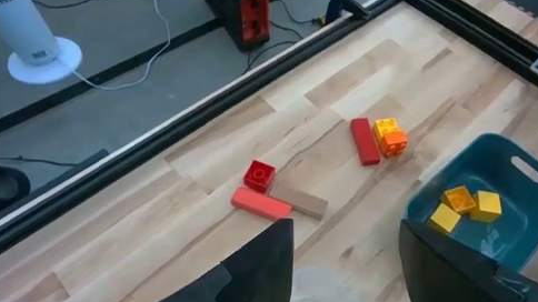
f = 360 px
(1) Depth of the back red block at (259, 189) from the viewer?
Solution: Estimated at 47.5 centimetres.
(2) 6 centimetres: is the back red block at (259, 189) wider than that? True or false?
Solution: False
